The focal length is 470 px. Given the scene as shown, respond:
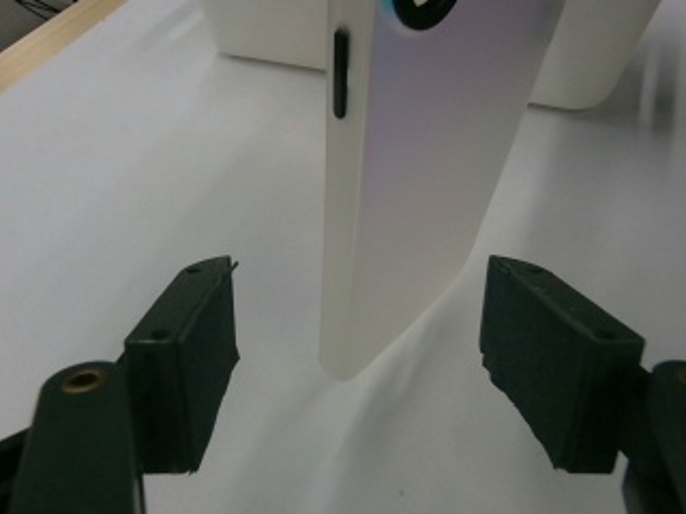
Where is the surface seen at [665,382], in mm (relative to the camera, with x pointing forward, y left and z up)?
(65, -44, -17)

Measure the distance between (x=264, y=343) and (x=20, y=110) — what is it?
0.881 ft

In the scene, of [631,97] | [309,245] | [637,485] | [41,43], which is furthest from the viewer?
[41,43]

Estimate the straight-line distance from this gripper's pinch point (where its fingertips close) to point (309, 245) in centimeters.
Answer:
12.4

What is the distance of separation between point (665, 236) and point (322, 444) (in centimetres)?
18.9

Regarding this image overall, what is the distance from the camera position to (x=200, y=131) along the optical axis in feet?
0.97

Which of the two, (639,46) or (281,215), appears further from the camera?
(639,46)

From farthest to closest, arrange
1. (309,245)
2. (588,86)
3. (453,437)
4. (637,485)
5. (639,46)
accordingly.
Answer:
(639,46), (588,86), (309,245), (453,437), (637,485)

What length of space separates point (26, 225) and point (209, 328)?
0.758 feet

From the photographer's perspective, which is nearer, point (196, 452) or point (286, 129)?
point (196, 452)

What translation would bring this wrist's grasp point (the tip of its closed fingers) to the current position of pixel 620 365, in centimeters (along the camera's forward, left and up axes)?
(-4.3, -3.7, -0.9)

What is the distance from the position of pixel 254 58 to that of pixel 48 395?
31.9 cm

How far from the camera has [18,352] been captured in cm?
20.3

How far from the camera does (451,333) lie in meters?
0.20

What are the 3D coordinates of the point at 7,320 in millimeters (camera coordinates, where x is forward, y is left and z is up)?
(213, 160, -30)

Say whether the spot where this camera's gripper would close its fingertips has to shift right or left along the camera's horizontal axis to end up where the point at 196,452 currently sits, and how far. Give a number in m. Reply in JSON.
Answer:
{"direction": "left", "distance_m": 0.027}

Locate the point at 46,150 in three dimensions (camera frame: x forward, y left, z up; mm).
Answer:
(290, 192, 68)

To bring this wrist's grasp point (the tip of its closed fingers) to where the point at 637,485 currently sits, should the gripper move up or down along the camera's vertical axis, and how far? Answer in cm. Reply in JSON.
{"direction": "down", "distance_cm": 2.4}

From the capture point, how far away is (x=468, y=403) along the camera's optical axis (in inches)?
7.22

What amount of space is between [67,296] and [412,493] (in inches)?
7.10

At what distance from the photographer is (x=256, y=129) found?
0.29m

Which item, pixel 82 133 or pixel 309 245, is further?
pixel 82 133

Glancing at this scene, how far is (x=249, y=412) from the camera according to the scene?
0.18m

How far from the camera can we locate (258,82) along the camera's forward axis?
1.069 feet

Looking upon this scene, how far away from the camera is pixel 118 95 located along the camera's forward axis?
0.33 meters

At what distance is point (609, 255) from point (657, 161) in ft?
0.26

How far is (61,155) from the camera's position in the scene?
28.6 cm
